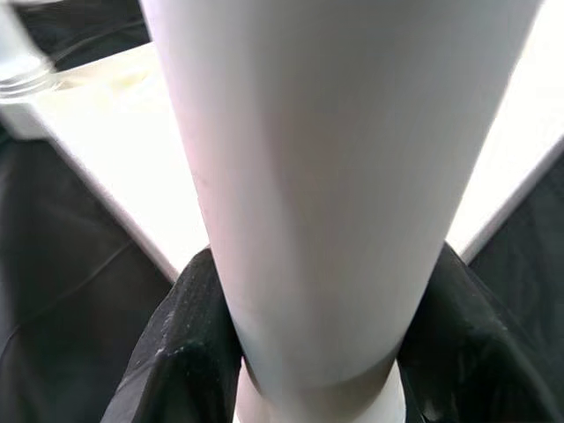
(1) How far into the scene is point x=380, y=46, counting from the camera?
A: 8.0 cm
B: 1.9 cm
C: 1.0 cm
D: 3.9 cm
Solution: D
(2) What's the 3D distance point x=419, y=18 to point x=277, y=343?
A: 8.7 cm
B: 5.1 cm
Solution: B
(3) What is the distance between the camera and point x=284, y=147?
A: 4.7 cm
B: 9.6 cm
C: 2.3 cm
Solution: A
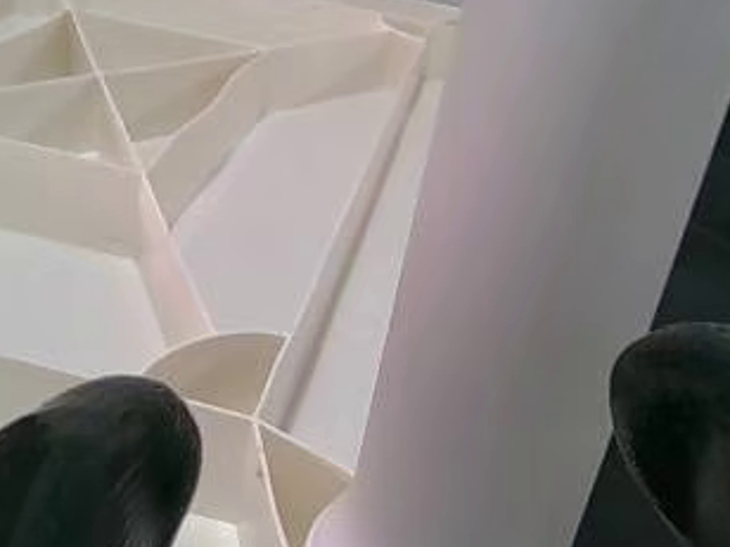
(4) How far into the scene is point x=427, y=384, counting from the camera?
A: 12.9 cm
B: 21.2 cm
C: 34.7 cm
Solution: A
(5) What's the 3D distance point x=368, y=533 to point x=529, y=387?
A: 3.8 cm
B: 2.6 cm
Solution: A
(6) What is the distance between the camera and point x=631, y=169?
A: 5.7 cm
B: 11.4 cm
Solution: B
